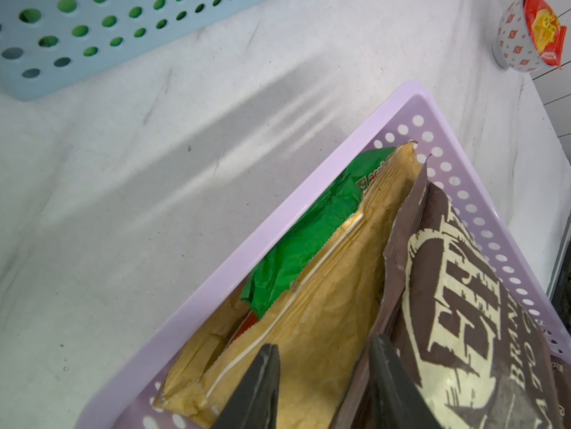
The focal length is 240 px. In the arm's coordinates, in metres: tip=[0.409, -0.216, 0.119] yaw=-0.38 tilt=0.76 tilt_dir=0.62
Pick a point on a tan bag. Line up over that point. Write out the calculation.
Tan bag: at (327, 297)
Where the gripper would land: (293, 338)
Gap right in the image ≈ 0.020 m
Gap up in the image ≈ 0.015 m
Image right, in the arm's axes = (cos(yaw), sin(yaw)) = (cos(-0.38), sin(-0.38)) = (0.929, -0.371)
Image up, in the arm's axes = (-sin(yaw), cos(yaw)) = (0.371, 0.929)
Move = gap right · image right + gap up · image up = 0.020 · (0.929, -0.371) + 0.015 · (0.371, 0.929) = (0.024, 0.007) m
Target = tip + move = (0.409, -0.216) + (0.024, 0.007) = (0.433, -0.209) m
Distance to move = √(0.024² + 0.007²) = 0.025 m
Lined up before the move (within 0.02 m)? 0.025 ≥ 0.02, so no
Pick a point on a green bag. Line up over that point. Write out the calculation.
Green bag: at (308, 237)
Where the gripper would land: (293, 338)
Gap right in the image ≈ 0.019 m
Gap up in the image ≈ 0.045 m
Image right, in the arm's axes = (cos(yaw), sin(yaw)) = (cos(-0.38), sin(-0.38)) = (0.929, -0.371)
Image up, in the arm's axes = (-sin(yaw), cos(yaw)) = (0.371, 0.929)
Move = gap right · image right + gap up · image up = 0.019 · (0.929, -0.371) + 0.045 · (0.371, 0.929) = (0.034, 0.035) m
Target = tip + move = (0.409, -0.216) + (0.034, 0.035) = (0.443, -0.181) m
Distance to move = √(0.034² + 0.035²) = 0.049 m
Lined up before the move (within 0.02 m)? 0.049 ≥ 0.02, so no
